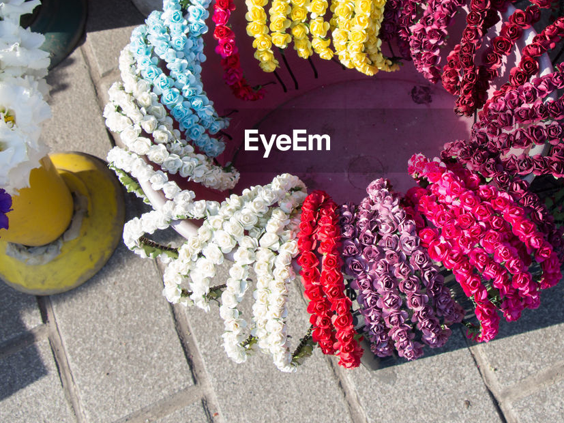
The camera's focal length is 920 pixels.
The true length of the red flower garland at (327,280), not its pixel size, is 0.158 metres.
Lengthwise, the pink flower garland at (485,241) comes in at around 0.167 metres.
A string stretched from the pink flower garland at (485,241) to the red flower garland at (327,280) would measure 0.144 metres.
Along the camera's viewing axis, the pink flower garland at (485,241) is 0.805 metres out.
